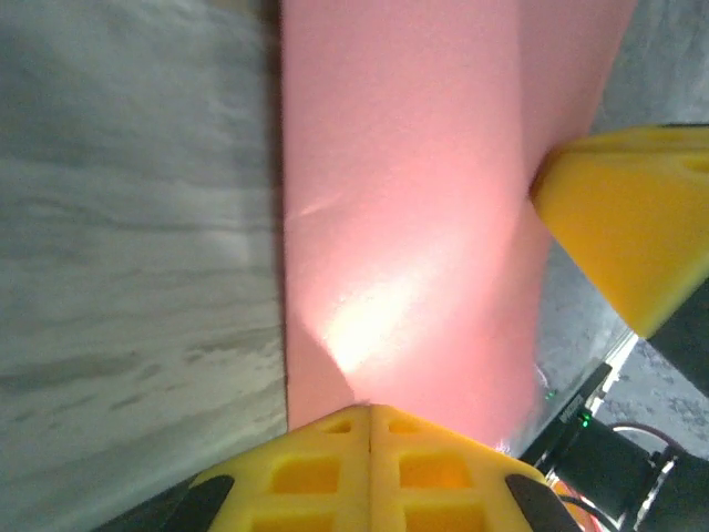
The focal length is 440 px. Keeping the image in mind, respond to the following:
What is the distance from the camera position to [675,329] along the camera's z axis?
0.087 meters

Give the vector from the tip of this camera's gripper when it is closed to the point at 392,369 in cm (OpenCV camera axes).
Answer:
(0.6, -1.2, 0.3)

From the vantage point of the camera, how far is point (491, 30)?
0.067 metres

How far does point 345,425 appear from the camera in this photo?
8.0cm

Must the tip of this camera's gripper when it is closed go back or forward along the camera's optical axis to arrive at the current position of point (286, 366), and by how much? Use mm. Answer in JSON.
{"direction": "back", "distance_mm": 25}

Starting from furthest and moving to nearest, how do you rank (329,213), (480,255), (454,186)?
(480,255)
(454,186)
(329,213)

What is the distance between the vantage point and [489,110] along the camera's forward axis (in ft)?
0.251

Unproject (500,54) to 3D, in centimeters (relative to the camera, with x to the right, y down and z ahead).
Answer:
(2.3, -3.5, 7.1)

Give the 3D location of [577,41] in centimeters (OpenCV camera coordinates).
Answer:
(4.5, -4.6, 8.9)

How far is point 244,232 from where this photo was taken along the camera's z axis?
5.0cm

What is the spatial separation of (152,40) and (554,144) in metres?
0.094

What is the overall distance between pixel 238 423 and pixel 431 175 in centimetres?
5.0

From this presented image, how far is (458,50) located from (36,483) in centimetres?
7.6

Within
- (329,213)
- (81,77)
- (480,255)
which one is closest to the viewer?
(81,77)

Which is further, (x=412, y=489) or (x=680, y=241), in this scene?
(x=680, y=241)

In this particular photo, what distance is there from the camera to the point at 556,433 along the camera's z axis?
0.354m

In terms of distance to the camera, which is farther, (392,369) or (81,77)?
(392,369)

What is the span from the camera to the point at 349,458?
0.224 ft

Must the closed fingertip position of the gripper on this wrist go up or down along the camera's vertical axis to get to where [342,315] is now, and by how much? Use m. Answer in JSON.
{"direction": "up", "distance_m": 0.027}

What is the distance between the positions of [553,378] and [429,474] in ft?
0.706

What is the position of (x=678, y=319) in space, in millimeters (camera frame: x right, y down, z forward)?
(64, 11, 86)

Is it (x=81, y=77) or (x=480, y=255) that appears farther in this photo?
(x=480, y=255)

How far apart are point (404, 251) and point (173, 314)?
0.136ft

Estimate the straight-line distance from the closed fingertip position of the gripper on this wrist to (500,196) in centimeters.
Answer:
5.8

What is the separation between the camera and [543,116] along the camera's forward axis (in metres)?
0.093

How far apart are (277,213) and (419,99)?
0.027m

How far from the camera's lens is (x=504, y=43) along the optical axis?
0.071m
